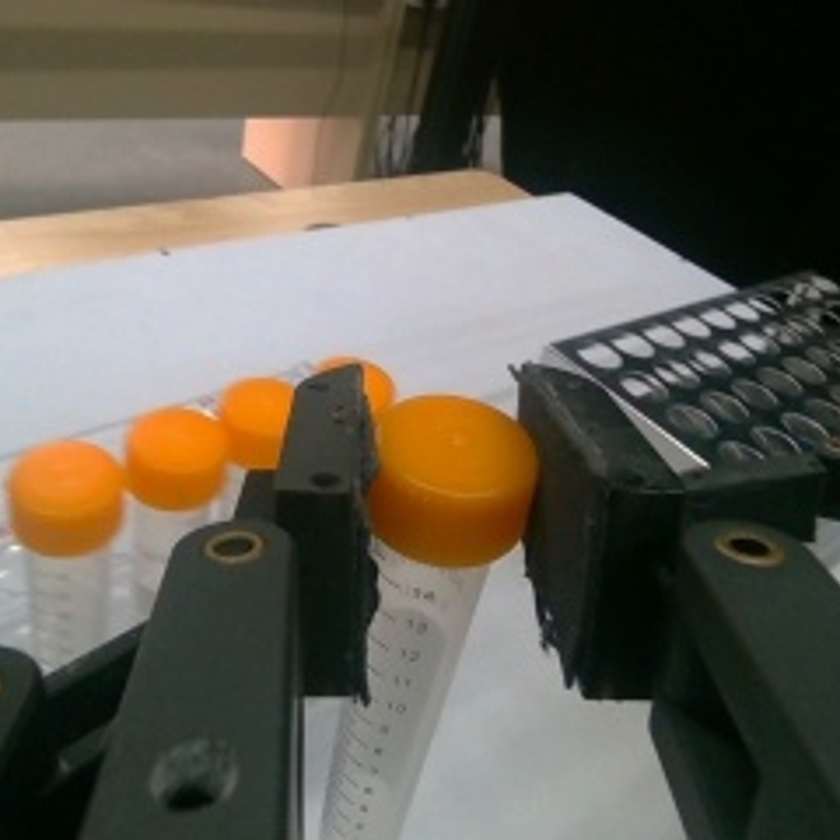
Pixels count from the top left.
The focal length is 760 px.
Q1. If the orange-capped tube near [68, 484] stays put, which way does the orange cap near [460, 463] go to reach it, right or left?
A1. Left.

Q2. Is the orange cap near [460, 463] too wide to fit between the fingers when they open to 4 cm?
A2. No.

